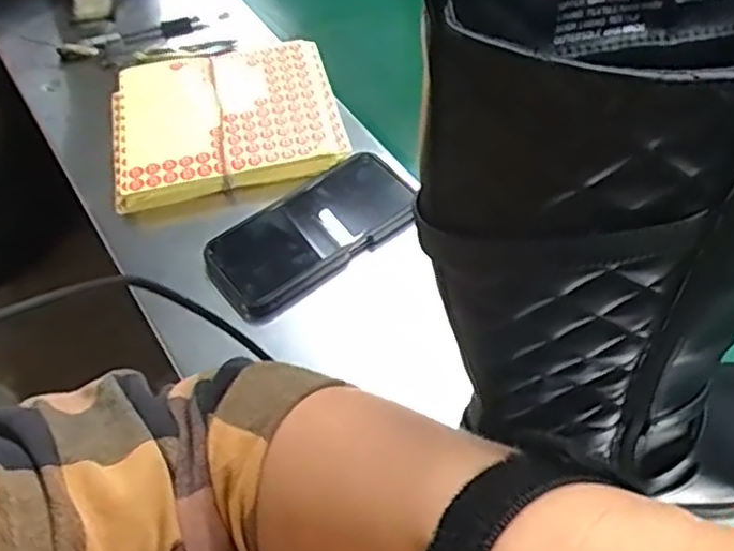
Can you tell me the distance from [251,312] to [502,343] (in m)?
0.294

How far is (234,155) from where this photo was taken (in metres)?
0.598

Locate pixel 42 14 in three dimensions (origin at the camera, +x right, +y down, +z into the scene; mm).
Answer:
(-384, -309, 874)

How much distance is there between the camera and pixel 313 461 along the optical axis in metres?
0.251

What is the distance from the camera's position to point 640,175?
0.197 meters

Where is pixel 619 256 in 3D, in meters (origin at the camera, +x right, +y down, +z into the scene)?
(0.081, -0.006, 0.228)

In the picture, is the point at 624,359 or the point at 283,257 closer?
the point at 624,359

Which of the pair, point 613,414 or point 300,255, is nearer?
point 613,414

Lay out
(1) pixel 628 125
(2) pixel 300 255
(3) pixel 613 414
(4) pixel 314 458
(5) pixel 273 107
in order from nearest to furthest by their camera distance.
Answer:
1. (1) pixel 628 125
2. (4) pixel 314 458
3. (3) pixel 613 414
4. (2) pixel 300 255
5. (5) pixel 273 107

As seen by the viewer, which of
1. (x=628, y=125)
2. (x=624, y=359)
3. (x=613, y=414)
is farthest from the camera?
(x=613, y=414)

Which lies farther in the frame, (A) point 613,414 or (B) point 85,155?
(B) point 85,155

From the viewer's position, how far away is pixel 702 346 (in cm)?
29.0

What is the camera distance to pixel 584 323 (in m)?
0.260

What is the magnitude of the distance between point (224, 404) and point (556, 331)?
0.131 metres

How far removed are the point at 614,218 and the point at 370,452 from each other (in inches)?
4.49

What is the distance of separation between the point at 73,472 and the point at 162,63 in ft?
1.601

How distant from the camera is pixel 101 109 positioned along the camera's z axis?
0.693 meters

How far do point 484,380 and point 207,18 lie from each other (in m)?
0.570

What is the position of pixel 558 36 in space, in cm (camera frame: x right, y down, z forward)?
(6.1, -7.6, 22.7)

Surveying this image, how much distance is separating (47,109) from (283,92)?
222mm

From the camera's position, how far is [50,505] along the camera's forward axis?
0.783 feet

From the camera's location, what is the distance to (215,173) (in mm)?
592

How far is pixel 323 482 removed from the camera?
0.248 meters
